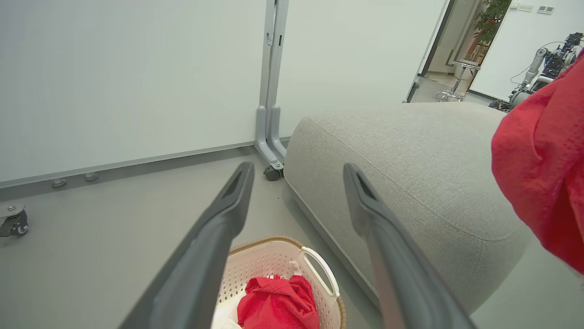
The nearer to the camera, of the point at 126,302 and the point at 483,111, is the point at 126,302.
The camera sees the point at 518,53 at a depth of 281.2 centimetres.
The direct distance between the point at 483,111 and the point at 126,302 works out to 125.1 centimetres.
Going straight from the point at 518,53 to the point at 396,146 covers 390.4 centimetres.
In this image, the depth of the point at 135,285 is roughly 49.1 centimetres.
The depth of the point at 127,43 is 57.5 centimetres.
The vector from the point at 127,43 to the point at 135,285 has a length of 60.6 centimetres.
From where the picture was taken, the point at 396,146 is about 48.6 centimetres away.
